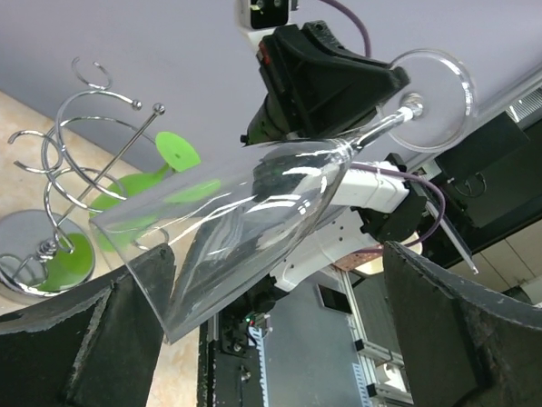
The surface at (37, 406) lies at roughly three inches from the camera.
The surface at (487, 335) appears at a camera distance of three inches.
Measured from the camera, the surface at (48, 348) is three inches away.
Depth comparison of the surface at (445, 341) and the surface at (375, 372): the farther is the surface at (375, 372).
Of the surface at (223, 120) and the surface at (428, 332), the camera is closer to the surface at (428, 332).
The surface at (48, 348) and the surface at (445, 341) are four inches apart.
